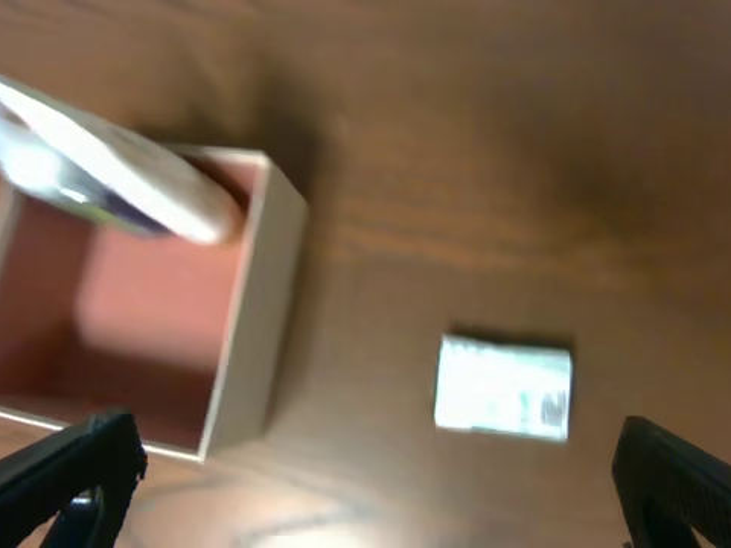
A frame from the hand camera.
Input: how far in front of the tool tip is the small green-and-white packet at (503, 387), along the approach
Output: Something like 19.4 centimetres.
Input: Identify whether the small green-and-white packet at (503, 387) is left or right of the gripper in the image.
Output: Right.
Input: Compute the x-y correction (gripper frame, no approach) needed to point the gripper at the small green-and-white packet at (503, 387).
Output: Shift 8.7 centimetres right and 13.4 centimetres down.
